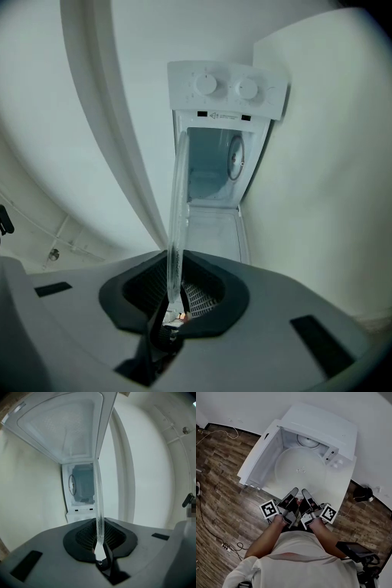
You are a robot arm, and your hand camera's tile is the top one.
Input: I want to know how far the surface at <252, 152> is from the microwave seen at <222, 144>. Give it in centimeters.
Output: 27.3
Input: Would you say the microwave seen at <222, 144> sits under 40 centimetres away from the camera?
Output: No
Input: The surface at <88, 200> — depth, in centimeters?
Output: 88.7
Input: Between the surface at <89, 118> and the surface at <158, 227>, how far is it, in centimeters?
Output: 152.0
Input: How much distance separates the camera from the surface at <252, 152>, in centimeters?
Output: 30.5
